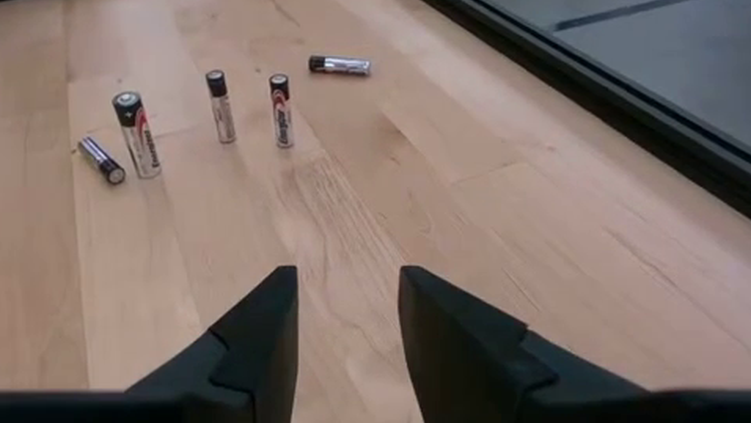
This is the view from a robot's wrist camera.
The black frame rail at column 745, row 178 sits 0.23 meters from the gripper's fingertips.
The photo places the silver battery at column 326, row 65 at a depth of 0.35 meters.
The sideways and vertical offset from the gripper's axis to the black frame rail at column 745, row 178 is 0.20 meters to the right and 0.02 meters down.
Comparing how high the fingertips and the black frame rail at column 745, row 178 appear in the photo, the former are lower.
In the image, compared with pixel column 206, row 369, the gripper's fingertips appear higher.
